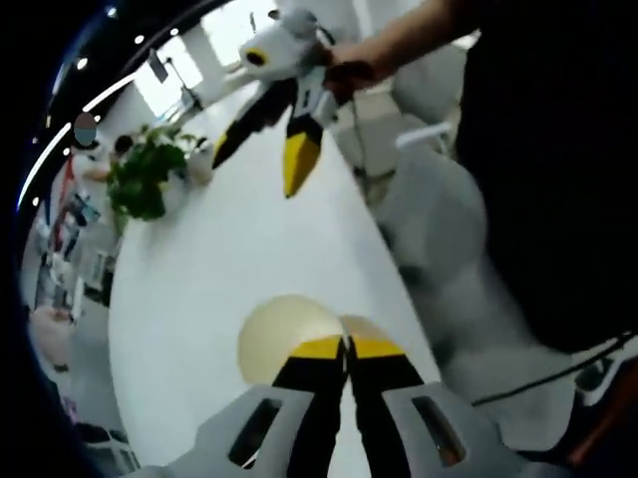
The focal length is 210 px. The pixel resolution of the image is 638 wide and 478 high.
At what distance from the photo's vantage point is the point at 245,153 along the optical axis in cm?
59.8

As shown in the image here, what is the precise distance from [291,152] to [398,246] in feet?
0.77

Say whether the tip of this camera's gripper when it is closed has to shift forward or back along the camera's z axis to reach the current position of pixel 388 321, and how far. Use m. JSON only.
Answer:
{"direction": "forward", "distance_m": 0.168}

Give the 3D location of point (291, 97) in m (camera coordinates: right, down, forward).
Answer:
(-0.070, -0.210, 0.241)

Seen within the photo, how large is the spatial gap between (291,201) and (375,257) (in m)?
0.22

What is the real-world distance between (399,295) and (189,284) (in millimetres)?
463

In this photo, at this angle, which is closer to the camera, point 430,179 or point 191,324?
point 430,179

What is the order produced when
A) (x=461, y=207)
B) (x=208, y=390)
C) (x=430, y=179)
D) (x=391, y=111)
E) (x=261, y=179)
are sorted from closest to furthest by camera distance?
(x=461, y=207) < (x=430, y=179) < (x=208, y=390) < (x=261, y=179) < (x=391, y=111)

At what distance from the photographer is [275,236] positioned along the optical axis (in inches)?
16.03

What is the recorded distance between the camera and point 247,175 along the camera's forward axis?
0.53 m

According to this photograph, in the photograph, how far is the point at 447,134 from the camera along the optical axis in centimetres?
82.3

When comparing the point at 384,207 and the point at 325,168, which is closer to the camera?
the point at 384,207

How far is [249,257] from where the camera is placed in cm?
40.0

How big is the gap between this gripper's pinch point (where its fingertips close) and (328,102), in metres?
0.19

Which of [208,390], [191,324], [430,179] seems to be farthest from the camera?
[191,324]

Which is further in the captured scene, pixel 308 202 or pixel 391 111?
pixel 391 111

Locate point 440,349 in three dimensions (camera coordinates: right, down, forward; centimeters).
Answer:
(14.9, 15.6, 26.6)

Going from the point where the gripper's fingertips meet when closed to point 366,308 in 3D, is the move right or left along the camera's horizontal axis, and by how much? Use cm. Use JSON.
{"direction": "right", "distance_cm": 4.1}

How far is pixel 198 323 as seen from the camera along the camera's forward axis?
35.7 cm

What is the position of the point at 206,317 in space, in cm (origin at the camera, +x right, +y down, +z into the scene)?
(-28.0, 15.0, 35.9)

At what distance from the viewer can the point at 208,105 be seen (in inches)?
123.72

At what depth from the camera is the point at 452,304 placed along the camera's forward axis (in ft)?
0.87

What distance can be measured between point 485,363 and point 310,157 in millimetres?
335

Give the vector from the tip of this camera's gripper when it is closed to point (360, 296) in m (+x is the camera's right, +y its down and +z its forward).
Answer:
(0.032, 0.028, 0.195)

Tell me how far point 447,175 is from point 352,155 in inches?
30.68

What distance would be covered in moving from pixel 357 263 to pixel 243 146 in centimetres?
59.5

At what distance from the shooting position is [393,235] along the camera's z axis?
349 mm
